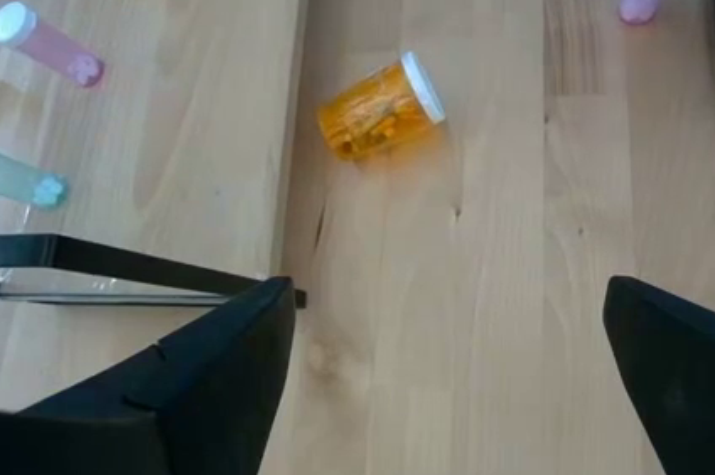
(1) Which way must the camera pan, right or left, for the pink bottle near (22, 31) to leave the frame without ever passing the middle?
(A) right
(B) left
Solution: A
(2) When the yellowish pill bottle near (385, 112) and the pink bottle near (22, 31) are slid together sideways, which edge of the pink bottle near (22, 31) makes contact, left or right?
(A) left
(B) right
Solution: B
